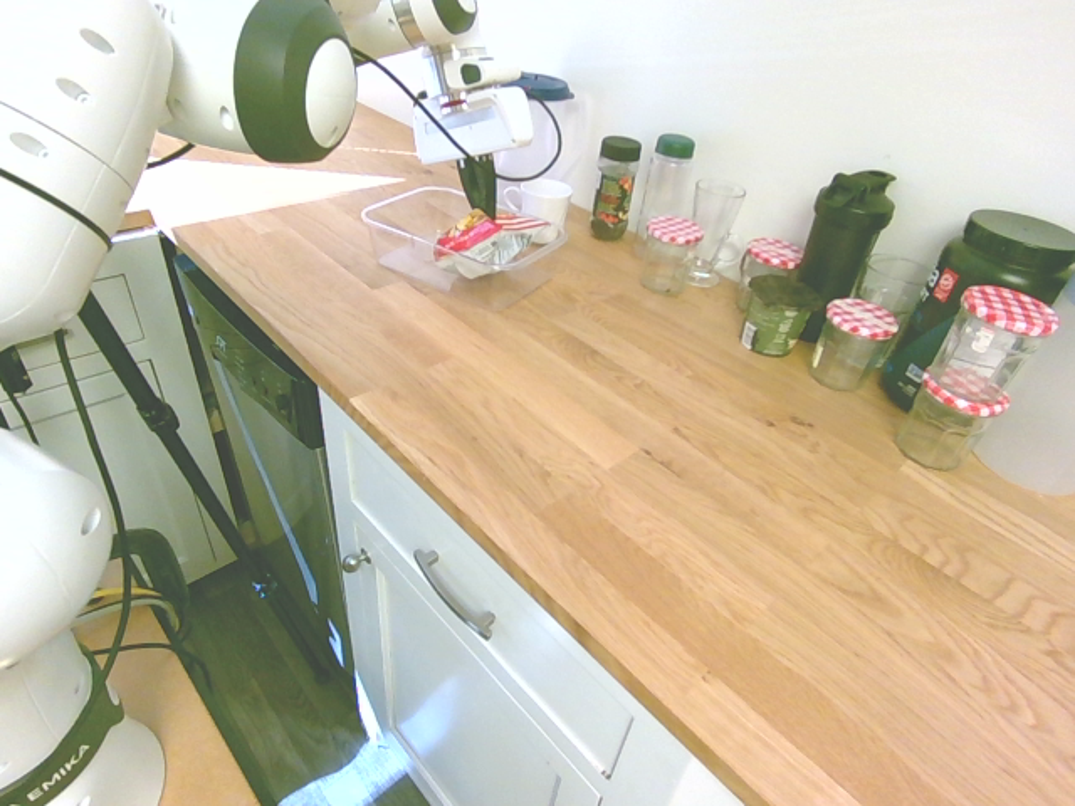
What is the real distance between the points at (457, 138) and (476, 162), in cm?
3.9
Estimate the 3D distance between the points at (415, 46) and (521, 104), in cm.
13.9
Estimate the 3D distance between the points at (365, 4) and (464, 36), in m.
0.269
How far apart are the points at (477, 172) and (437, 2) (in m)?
0.213
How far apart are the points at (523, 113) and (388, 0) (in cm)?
19.2
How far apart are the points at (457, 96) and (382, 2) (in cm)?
14.6
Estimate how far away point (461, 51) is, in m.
0.806
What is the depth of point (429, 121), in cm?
90.0
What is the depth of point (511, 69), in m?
0.803
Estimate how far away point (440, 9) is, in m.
0.713
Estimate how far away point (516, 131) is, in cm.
80.6
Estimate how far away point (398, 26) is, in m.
0.729
